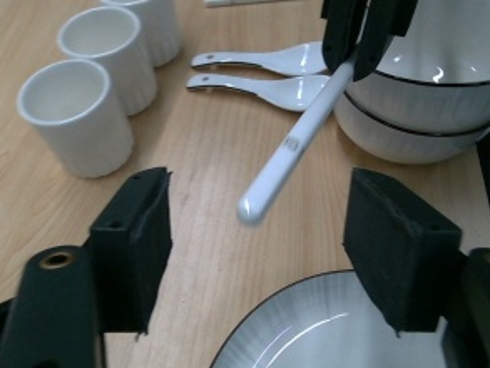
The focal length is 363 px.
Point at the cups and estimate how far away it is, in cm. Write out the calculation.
Location: (77, 117)
Opposite edges: (49, 143), (114, 88)
Size in pixels = √((114 − 49)² + (143 − 88)²) = 85 px
Real size ≈ 5.7 cm
Distance = focal length × real size ÷ size in pixels = 363 × 5.7 ÷ 85 = 24.3 cm
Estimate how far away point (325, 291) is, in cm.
20.1
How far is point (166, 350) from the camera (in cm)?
21.9
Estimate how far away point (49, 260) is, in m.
0.07
